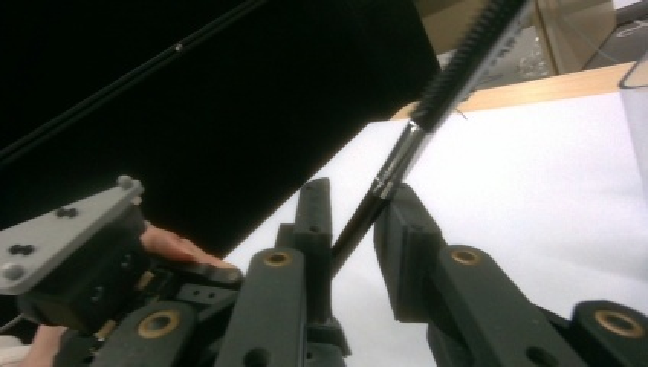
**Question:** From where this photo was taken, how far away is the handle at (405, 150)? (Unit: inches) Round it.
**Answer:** I'd estimate 3 inches.

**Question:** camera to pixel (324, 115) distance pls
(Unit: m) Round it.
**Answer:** 1.14 meters.

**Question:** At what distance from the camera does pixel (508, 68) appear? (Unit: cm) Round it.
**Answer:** It's about 200 centimeters away.

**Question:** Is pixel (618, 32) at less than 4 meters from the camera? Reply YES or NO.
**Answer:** YES

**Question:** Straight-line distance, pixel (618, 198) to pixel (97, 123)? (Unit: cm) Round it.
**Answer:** I'd say 97 centimeters.

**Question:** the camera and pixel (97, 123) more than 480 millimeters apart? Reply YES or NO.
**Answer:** YES

